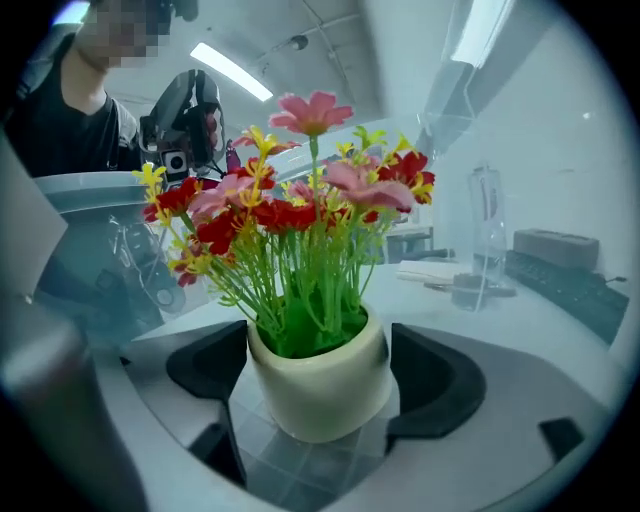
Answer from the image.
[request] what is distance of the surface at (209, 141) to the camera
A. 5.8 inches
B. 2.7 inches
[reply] A. 5.8 inches
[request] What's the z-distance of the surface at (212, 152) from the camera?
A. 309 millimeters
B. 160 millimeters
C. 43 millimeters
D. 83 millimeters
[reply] B. 160 millimeters
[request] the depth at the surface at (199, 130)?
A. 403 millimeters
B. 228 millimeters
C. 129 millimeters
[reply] C. 129 millimeters
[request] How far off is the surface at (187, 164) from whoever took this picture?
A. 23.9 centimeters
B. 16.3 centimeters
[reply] B. 16.3 centimeters
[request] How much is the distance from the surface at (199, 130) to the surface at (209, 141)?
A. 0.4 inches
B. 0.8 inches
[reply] B. 0.8 inches
